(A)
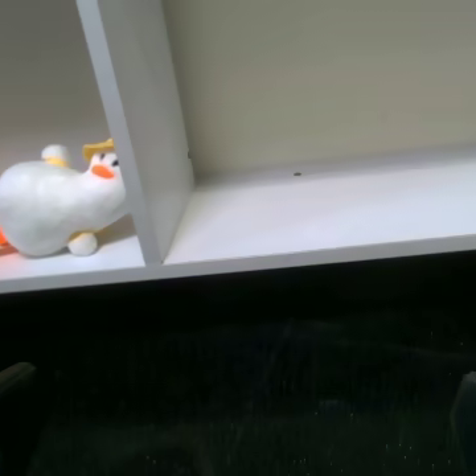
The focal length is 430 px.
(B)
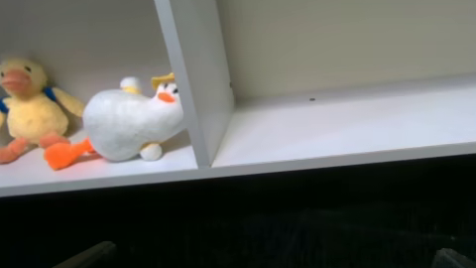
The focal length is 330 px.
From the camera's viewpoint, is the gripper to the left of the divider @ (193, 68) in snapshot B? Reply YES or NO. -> NO.
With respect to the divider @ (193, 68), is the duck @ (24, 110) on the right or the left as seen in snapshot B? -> left
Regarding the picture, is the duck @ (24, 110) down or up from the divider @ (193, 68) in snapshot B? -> down
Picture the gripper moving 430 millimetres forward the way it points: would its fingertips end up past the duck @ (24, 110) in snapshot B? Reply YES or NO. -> YES.
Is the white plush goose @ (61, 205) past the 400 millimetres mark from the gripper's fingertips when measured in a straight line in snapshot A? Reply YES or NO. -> NO.
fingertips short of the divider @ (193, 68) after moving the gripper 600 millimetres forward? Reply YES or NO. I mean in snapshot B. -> NO.
